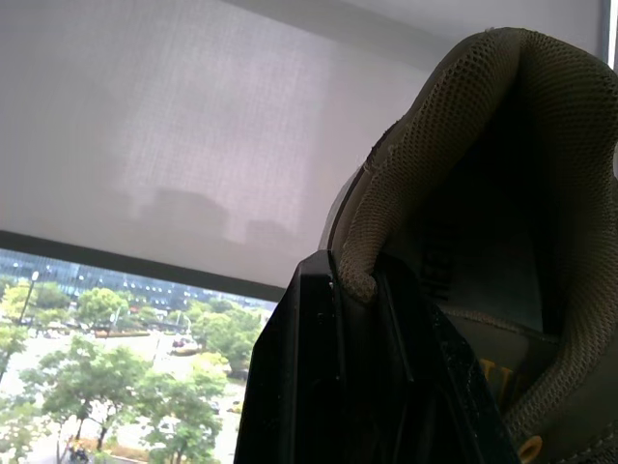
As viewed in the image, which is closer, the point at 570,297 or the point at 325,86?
the point at 570,297

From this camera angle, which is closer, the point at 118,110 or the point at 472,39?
the point at 472,39

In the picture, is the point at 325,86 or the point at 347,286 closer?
the point at 347,286

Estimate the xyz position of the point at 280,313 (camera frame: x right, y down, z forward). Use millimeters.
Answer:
(-6, 16, 74)

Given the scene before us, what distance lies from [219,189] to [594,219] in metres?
0.469

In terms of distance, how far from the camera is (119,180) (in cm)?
48.6

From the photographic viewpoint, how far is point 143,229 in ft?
1.599

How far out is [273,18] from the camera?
21.42 inches

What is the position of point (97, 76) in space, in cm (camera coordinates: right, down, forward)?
(-27.8, -20.0, 49.0)

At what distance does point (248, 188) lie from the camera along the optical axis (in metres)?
0.519

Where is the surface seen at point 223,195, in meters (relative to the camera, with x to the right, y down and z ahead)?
(-0.118, -0.047, 0.512)

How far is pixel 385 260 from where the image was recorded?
85 millimetres

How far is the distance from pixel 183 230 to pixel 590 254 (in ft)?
1.546

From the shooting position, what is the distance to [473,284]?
0.110 meters

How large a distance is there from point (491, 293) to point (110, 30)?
0.572 meters

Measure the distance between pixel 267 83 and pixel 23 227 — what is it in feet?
1.193

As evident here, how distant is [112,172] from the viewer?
0.486 meters

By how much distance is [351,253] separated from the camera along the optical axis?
0.079 m

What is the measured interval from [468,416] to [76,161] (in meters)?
0.541

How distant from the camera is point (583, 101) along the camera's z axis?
0.073 metres

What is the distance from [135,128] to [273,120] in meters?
0.183
